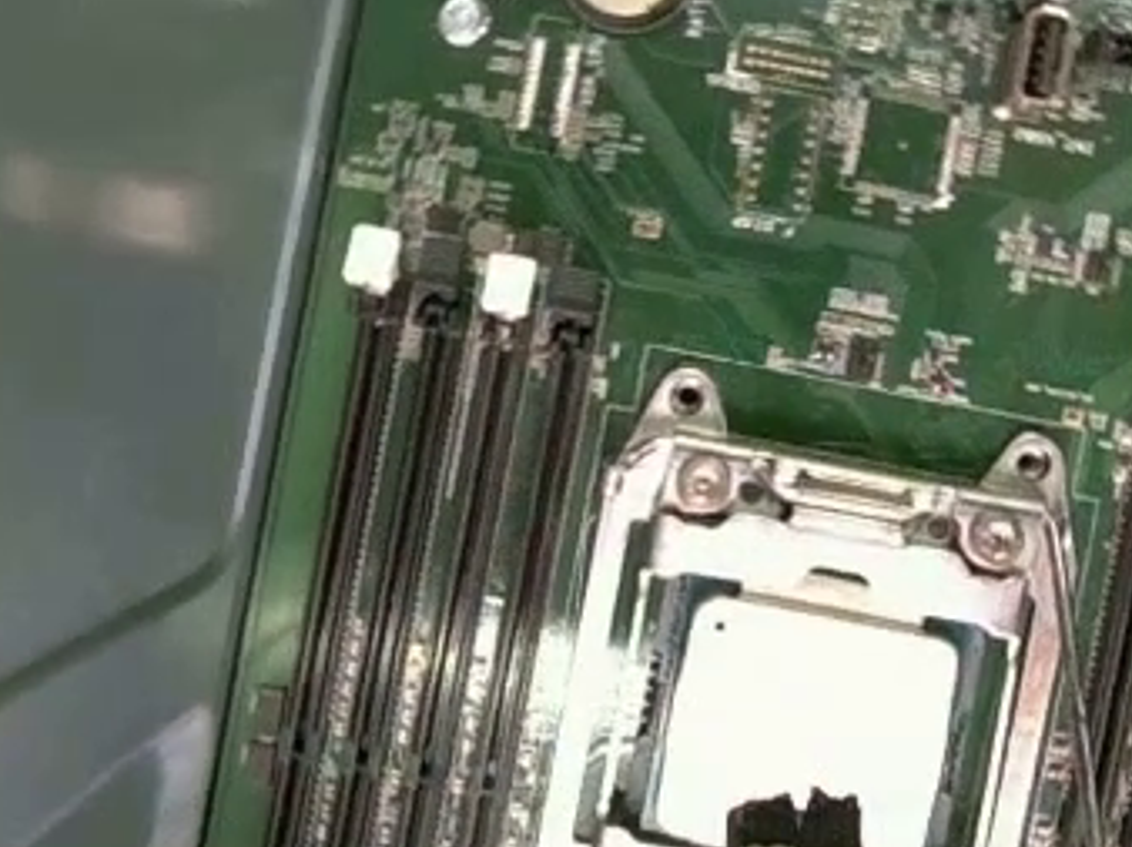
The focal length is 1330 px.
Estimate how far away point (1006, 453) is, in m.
0.21
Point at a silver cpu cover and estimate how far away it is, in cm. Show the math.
Position in the image: (802, 624)
Opposite edges: (577, 660), (1042, 743)
Size in the image = √((1042 - 577)² + (743 - 660)²) = 472 px
Real size ≈ 7.5 cm
Depth = focal length · real size / size in the image = 1330 · 7.5 / 472 = 21.1 cm
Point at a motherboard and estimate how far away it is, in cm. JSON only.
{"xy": [1049, 366], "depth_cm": 21.1}
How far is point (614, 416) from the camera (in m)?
0.21
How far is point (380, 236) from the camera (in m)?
0.19
